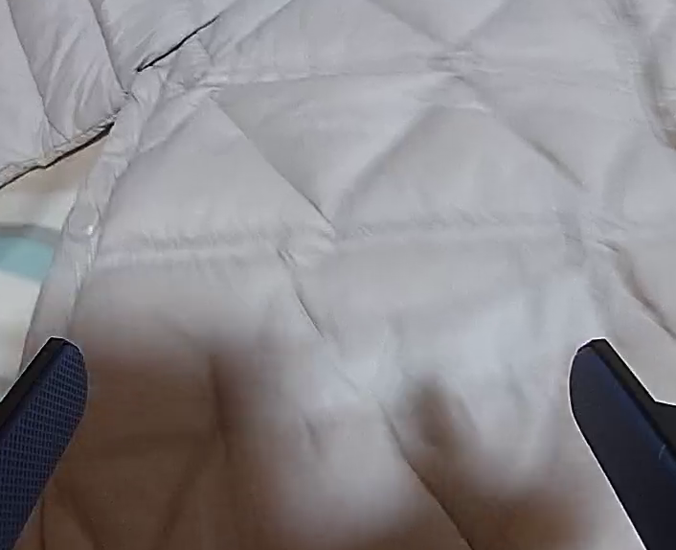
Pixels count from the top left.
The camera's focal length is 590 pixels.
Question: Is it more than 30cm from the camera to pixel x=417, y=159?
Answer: no

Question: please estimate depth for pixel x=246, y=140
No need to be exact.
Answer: 23cm

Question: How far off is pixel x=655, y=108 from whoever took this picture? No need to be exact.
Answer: 24cm

